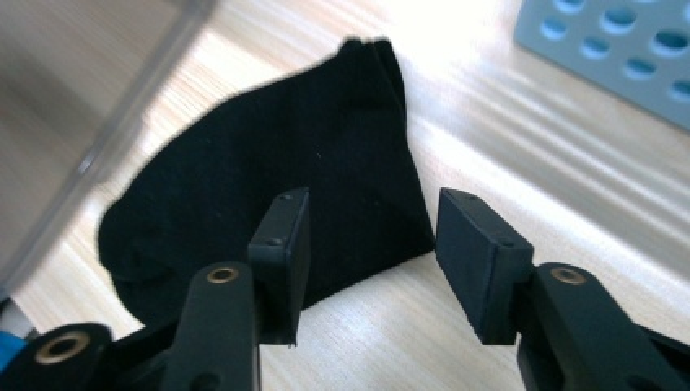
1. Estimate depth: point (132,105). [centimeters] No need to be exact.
19 cm
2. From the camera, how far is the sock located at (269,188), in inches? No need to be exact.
6 in
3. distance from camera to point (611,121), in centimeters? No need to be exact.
14 cm
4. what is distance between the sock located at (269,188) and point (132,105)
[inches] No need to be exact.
4 in
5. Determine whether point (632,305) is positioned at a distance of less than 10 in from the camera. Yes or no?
yes
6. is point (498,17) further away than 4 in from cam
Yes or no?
yes
